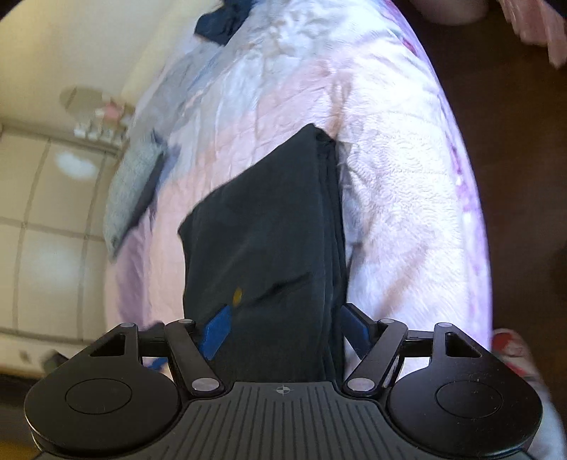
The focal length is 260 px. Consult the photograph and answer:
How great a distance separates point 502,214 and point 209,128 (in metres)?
0.850

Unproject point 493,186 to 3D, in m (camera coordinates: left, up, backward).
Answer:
(-0.642, 0.186, -0.604)

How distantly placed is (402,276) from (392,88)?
0.204m

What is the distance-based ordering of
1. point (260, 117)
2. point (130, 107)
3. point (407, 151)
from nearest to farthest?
1. point (407, 151)
2. point (260, 117)
3. point (130, 107)

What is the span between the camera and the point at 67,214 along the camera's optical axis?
5.219 ft

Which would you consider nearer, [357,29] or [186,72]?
[357,29]

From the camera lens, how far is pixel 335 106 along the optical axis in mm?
284

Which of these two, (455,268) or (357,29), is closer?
(455,268)

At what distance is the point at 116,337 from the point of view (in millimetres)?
73

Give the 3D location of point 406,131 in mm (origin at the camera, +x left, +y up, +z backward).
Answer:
(-119, 112, -218)

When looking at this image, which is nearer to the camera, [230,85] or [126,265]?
[230,85]

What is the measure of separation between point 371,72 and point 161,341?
1.084ft

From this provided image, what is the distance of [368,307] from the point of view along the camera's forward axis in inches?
8.16

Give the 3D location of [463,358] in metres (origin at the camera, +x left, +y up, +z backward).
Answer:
(-0.053, -0.033, -0.060)

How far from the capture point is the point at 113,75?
1196 millimetres

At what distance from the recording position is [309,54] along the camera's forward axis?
0.337 metres

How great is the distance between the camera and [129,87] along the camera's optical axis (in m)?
1.196

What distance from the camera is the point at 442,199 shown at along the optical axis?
19.2 cm

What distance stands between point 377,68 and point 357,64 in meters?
0.032

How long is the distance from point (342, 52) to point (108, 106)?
188.4cm

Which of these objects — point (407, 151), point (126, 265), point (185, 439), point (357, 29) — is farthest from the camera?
point (126, 265)

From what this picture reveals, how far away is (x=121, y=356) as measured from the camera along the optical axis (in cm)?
6.2

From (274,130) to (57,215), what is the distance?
2.114 m
